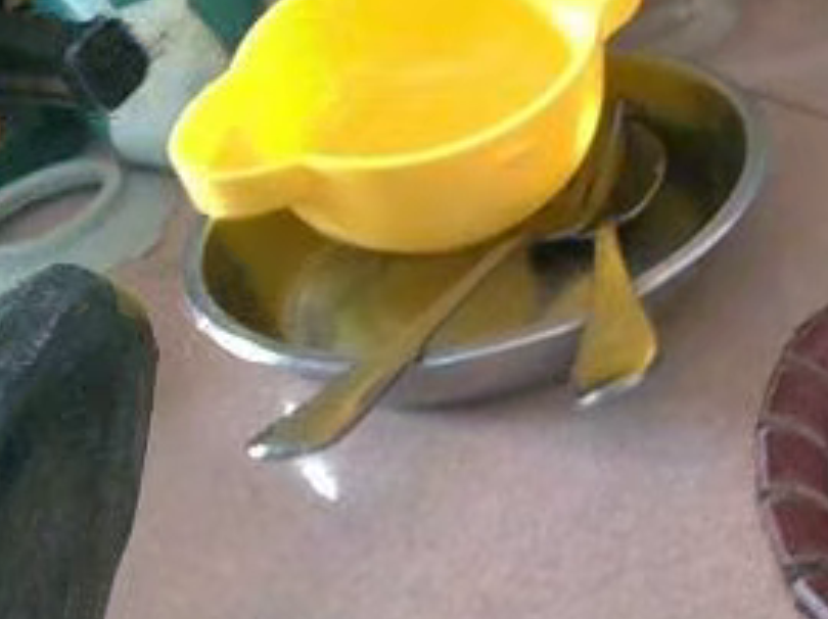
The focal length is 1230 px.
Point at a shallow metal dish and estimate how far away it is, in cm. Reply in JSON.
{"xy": [280, 295], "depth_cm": 33.9}
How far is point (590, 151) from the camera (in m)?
0.340
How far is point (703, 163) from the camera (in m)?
0.336
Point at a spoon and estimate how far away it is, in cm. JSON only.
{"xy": [335, 409], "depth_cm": 26.7}
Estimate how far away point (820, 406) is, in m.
0.278
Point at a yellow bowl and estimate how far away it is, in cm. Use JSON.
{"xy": [409, 102], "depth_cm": 35.9}
